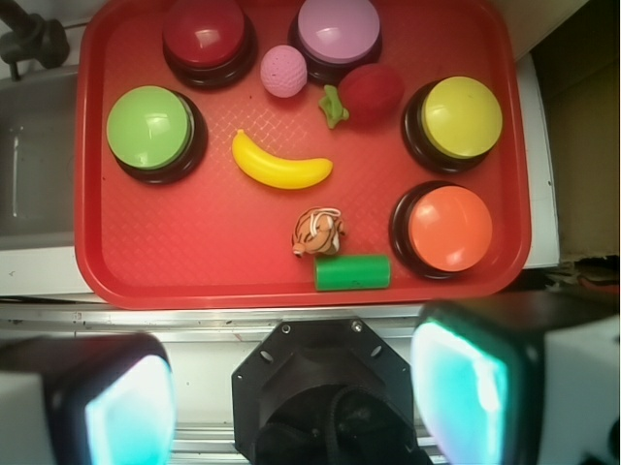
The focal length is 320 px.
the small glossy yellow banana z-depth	269 mm.
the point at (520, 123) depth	283 mm.
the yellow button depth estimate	262 mm.
